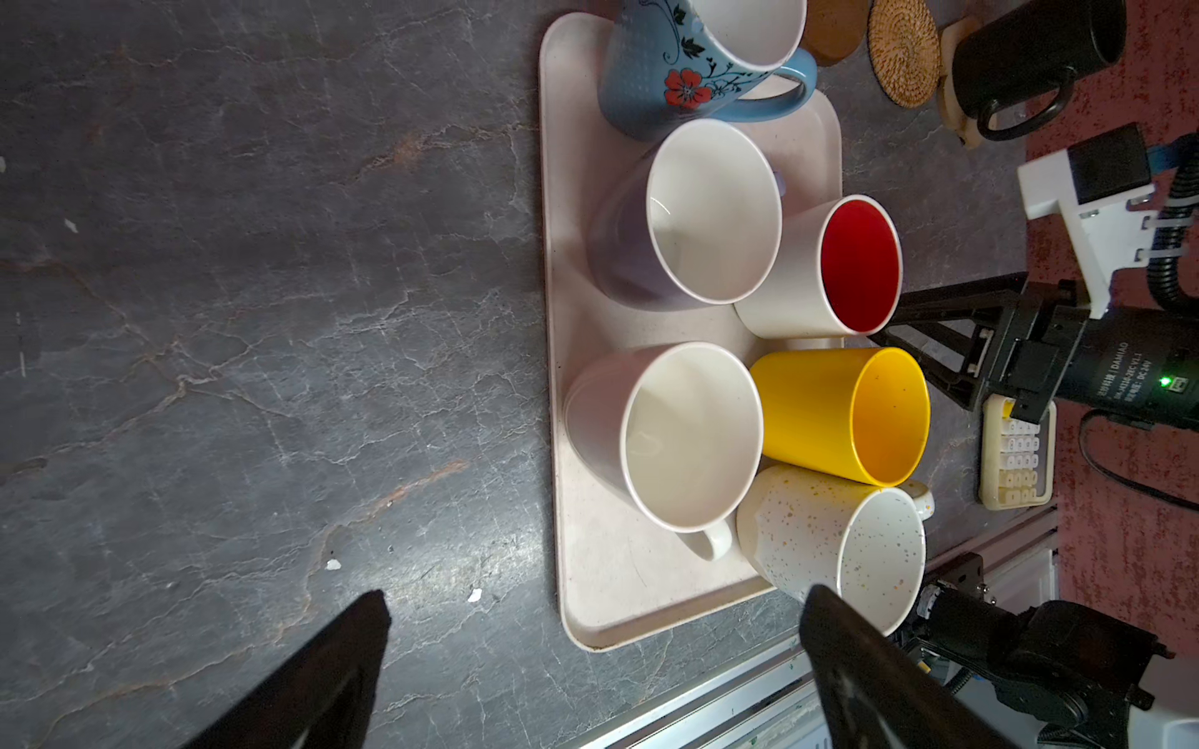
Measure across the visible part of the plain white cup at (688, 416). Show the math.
True size ≈ 8.3 cm
Endpoints: (625, 499), (734, 356)
Size in the image = √((734 - 625)² + (499 - 356)²) = 180 px
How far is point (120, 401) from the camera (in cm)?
18.8
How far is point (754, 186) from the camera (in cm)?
23.4
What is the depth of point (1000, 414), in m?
0.477
